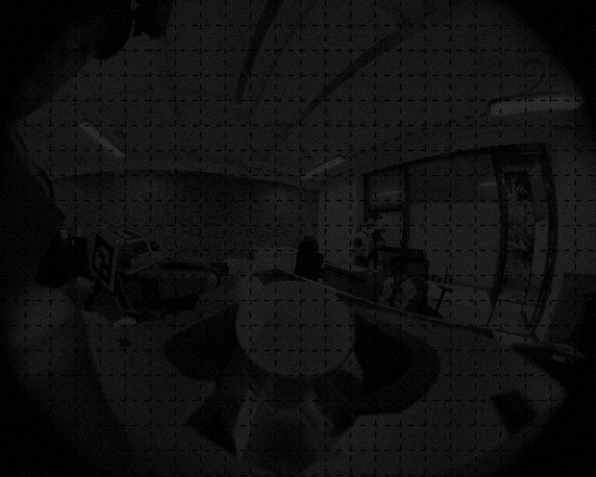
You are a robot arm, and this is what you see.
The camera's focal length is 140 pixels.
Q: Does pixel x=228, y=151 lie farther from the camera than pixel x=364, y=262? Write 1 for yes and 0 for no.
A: 1
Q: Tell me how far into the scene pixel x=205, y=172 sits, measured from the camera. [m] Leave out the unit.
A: 2.68
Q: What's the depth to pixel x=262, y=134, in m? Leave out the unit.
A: 2.21
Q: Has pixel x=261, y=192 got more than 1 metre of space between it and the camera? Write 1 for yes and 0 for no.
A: 1
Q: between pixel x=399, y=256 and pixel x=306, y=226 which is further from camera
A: pixel x=306, y=226
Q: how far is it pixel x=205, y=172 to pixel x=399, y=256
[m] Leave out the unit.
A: 3.94
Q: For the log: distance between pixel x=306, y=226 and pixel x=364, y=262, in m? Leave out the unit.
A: 2.18
